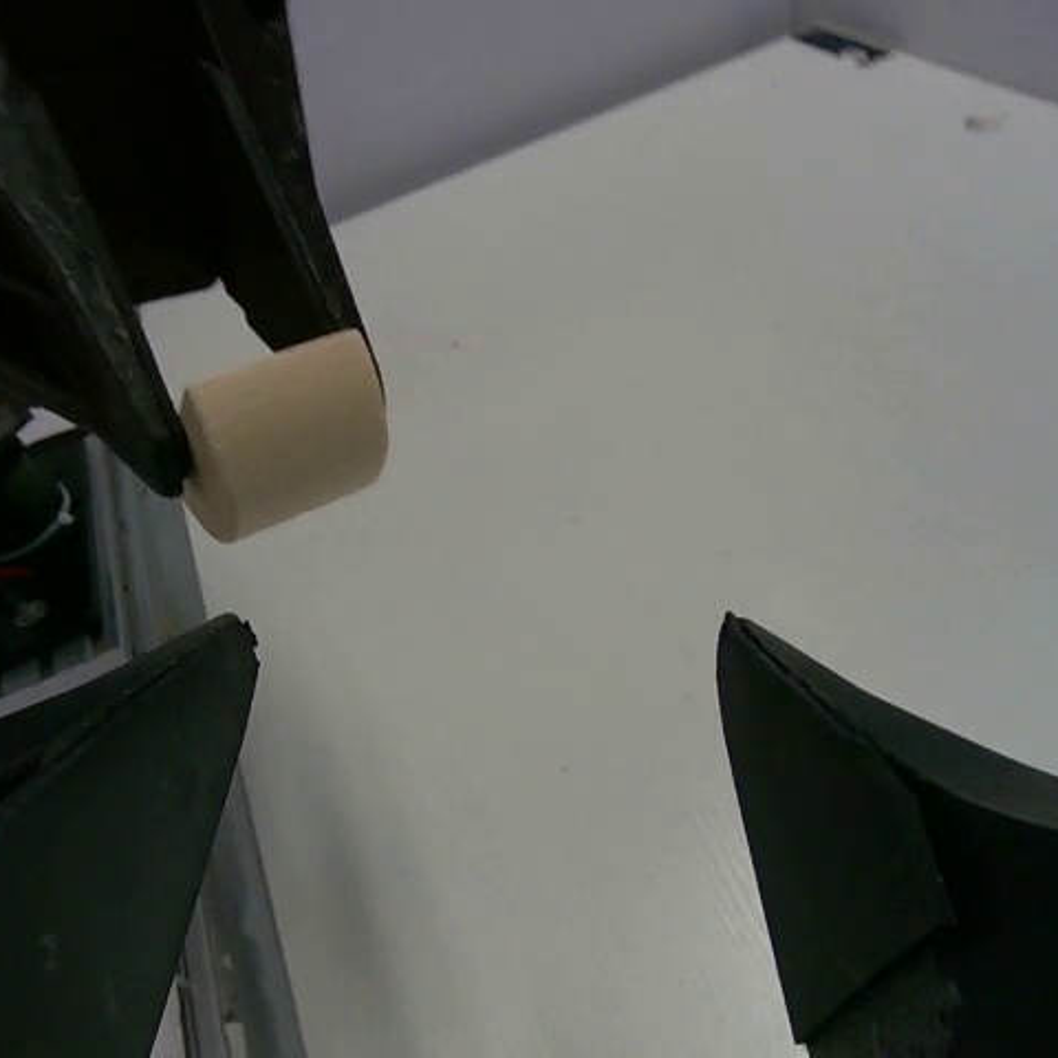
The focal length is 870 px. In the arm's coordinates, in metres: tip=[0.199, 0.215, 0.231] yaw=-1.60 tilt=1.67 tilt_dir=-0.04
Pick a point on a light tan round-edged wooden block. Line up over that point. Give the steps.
Light tan round-edged wooden block: pixel (287, 430)
Where the gripper would land: (620, 1017)
Offset right in the image ≈ -0.023 m
Offset up in the image ≈ 0.014 m
Image right, in the arm's axes = (cos(yaw), sin(yaw)) = (cos(-1.60), sin(-1.60)) = (-0.029, -1.000)
Image up, in the arm's axes = (-sin(yaw), cos(yaw)) = (1.000, -0.029)
Move = offset right × image right + offset up × image up = -0.023 × (-0.029, -1.000) + 0.014 × (1.000, -0.029) = (0.015, 0.023) m
New position = tip + move = (0.199, 0.215) + (0.015, 0.023) = (0.214, 0.238) m
Length of the move = √(0.015² + 0.023²) = 0.027 m
Lined up already (within 0.02 m)? 0.027 ≥ 0.02, so no
